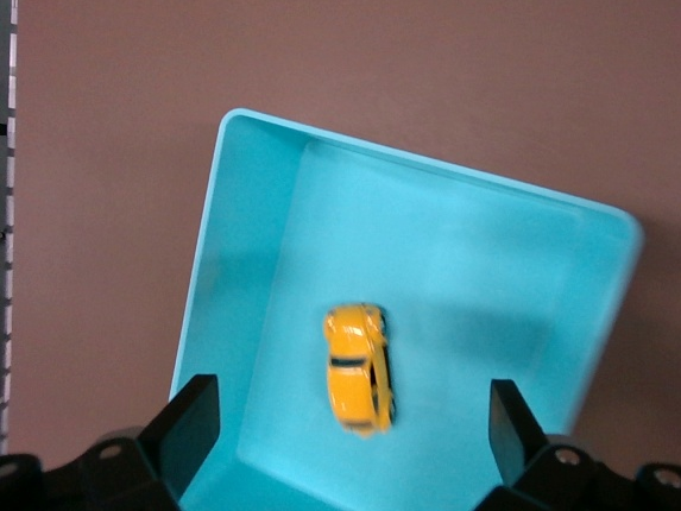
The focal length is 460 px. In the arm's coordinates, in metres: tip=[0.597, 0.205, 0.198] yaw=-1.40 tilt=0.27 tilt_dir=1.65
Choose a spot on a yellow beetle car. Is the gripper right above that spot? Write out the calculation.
Yellow beetle car: pixel (360, 392)
Going straight down, the gripper lands at: (440, 293)
Gap right in the picture ≈ -0.056 m
Gap up in the picture ≈ -0.071 m
Picture right, in the arm's axes = (cos(yaw), sin(yaw)) = (cos(-1.40), sin(-1.40)) = (0.170, -0.985)
Picture up, in the arm's axes = (-sin(yaw), cos(yaw)) = (0.985, 0.170)
Move = gap right × picture right + gap up × picture up = -0.056 × (0.170, -0.985) + (-0.071) × (0.985, 0.170) = (-0.079, 0.043) m
Target = tip + move = (0.597, 0.205) + (-0.079, 0.043) = (0.518, 0.248) m
Distance to move = √((-0.079)² + 0.043²) = 0.090 m
Lined up (within 0.02 m)? 0.090 ≥ 0.02, so no
